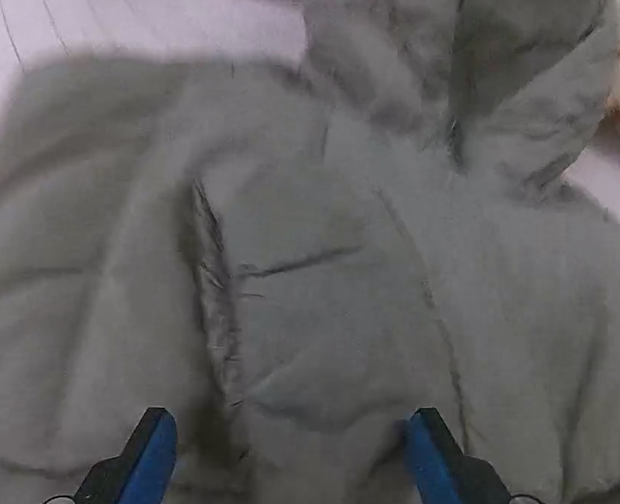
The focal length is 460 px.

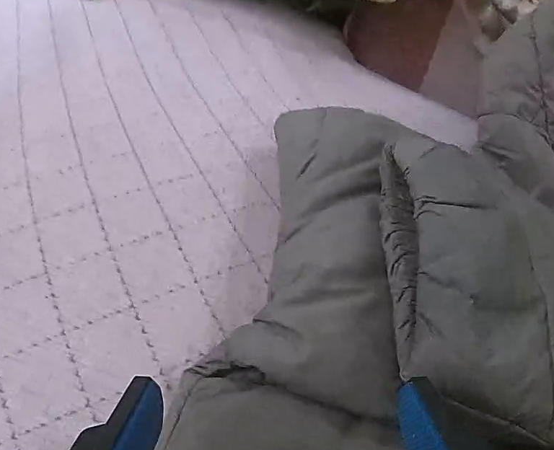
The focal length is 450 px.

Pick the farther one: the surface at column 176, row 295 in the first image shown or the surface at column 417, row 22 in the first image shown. I think the surface at column 417, row 22 in the first image shown.
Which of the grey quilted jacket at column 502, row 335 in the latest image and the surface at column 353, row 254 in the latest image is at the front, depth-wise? The grey quilted jacket at column 502, row 335 in the latest image is closer to the camera.
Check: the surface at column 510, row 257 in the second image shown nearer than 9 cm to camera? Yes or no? No
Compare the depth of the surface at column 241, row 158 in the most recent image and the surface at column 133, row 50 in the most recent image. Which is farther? The surface at column 133, row 50 in the most recent image is more distant.
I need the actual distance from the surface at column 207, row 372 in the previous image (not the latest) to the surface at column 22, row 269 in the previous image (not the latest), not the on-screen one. The distance is about 7 cm.
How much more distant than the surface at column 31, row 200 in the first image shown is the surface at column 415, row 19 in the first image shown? 11 cm behind.
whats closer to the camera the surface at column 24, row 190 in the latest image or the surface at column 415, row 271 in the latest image That's the surface at column 415, row 271 in the latest image.
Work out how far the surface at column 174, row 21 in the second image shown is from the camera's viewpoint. Roughly 41 cm from the viewpoint.
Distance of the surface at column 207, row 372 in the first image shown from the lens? Close to 15 cm.
